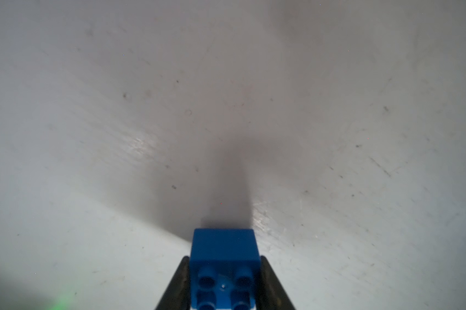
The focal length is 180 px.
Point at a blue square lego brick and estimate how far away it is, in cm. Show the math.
Location: (225, 259)
Opposite edges: (190, 272), (259, 272)
Span in the image = 259 - 190 = 69 px
Real span: about 3.0 cm
Distance from the camera = focal length * real span / span in the image = 180 * 3.0 / 69 = 7.8 cm
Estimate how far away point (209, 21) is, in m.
0.07
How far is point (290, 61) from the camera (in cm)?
7.6
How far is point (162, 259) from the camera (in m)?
0.11
